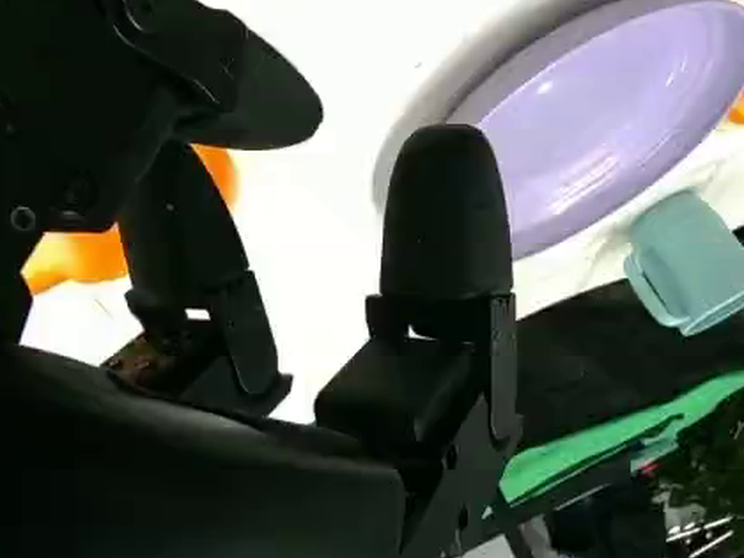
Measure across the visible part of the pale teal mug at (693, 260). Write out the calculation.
Actual size ≈ 8.8 cm
Edge pixels: (643, 302), (731, 230)
Size in the image = √((731 − 643)² + (302 − 230)²) = 114 px
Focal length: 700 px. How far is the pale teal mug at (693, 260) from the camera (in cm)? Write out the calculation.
Depth = focal length × actual size / size in the image = 700 × 8.8 / 114 = 54.0 cm
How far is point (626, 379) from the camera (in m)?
0.993
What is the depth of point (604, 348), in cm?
99.5
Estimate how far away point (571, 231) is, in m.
0.434
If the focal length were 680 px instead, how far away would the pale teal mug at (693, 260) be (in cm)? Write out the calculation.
Depth = focal length × actual size / size in the image = 680 × 8.8 / 114 = 52.5 cm
